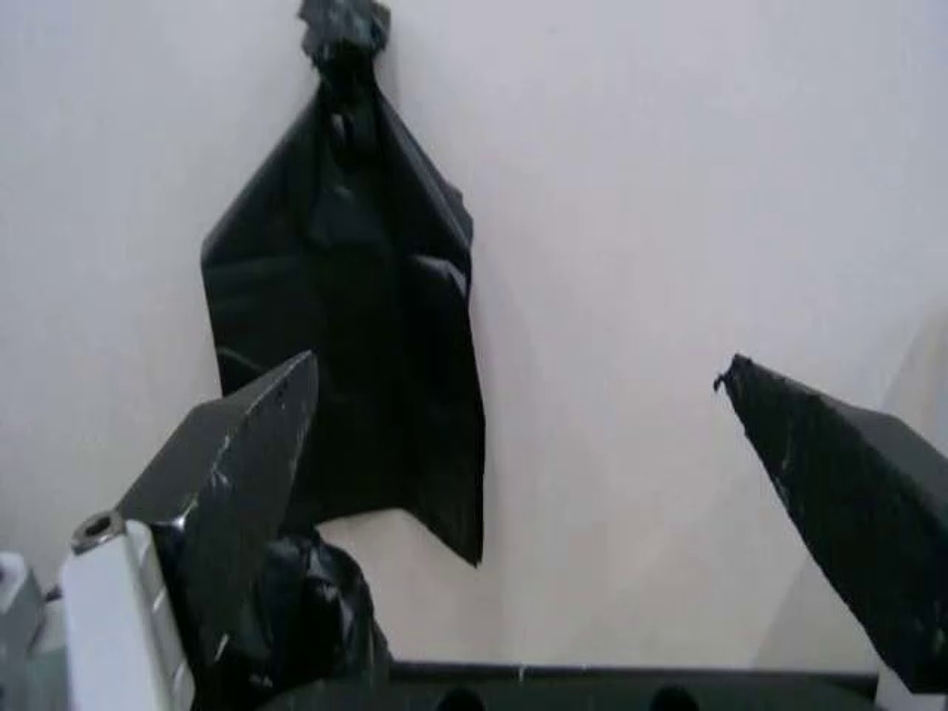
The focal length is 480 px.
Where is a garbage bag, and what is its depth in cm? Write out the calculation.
Location: (336, 258)
Edge pixels: (206, 293), (469, 277)
Apparent span = √((469 − 206)² + (293 − 277)²) = 263 px
Real span ≈ 25.3 cm
Distance from the camera = focal length × real span / apparent span = 480 × 25.3 / 263 = 46.2 cm
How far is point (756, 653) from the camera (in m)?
0.583
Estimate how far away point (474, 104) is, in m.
0.473
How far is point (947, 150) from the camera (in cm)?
45.0
